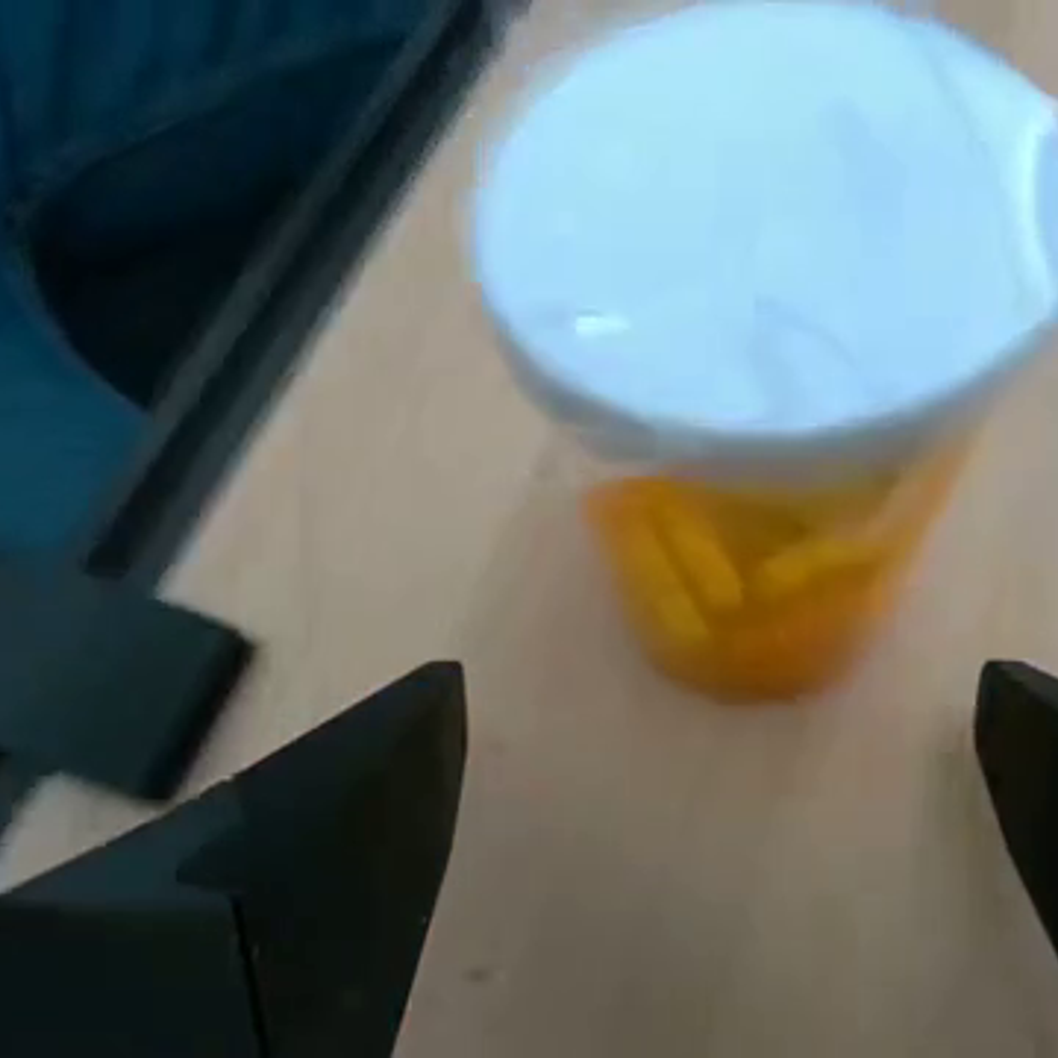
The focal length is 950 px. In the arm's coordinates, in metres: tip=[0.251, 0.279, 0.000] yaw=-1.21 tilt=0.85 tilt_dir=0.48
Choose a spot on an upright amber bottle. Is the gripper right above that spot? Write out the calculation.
Upright amber bottle: at (771, 327)
Spot straight below the gripper: (718, 694)
Error right in the picture: about 0.007 m
Error up in the picture: about 0.009 m
Picture right, in the arm's axes = (cos(yaw), sin(yaw)) = (cos(-1.21), sin(-1.21)) = (0.353, -0.936)
Picture up, in the arm's axes = (-sin(yaw), cos(yaw)) = (0.936, 0.353)
Move = error right * picture right + error up * picture up = 0.007 * (0.353, -0.936) + 0.009 * (0.936, 0.353) = (0.011, -0.003) m
Target = tip + move = (0.251, 0.279) + (0.011, -0.003) = (0.262, 0.276) m
Distance to move = sqrt(0.011^2 + (-0.003)^2) = 0.011 m
Lined up (within 0.02 m)? 0.011 < 0.02, so yes
